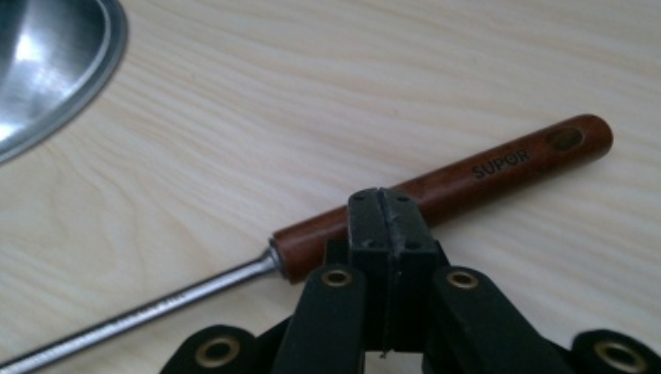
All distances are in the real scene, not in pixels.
direct distance point (x=352, y=233)–point (x=146, y=90): 0.140 metres
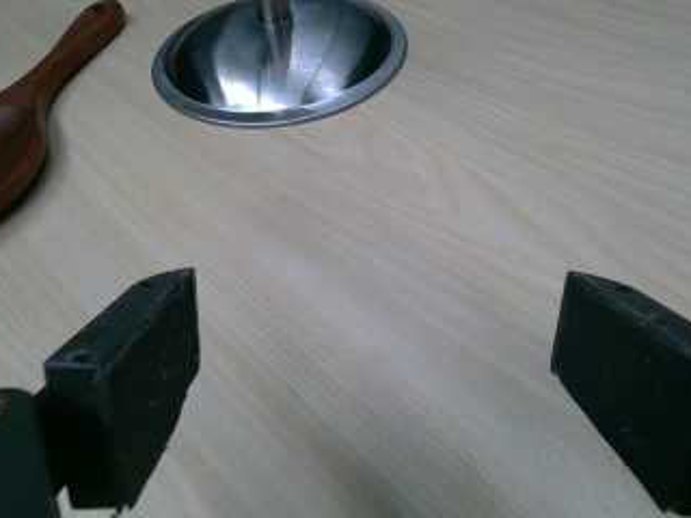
direct distance point (x=525, y=253)–point (x=396, y=393): 0.075 metres
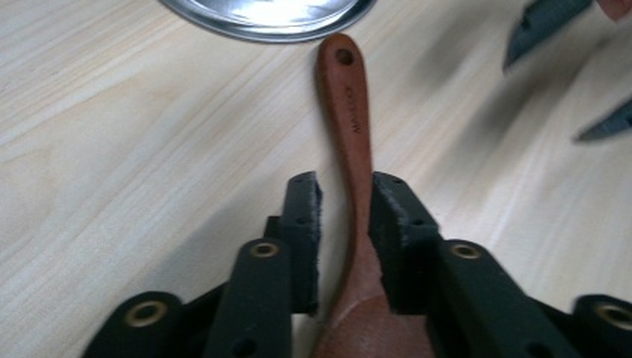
direct distance point (x=352, y=35)–point (x=382, y=293): 0.135 metres
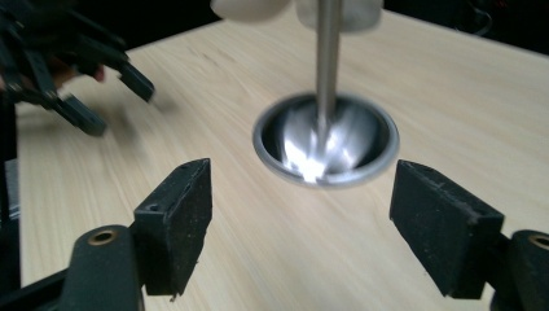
direct distance point (x=282, y=128)–point (x=446, y=195): 0.231 metres
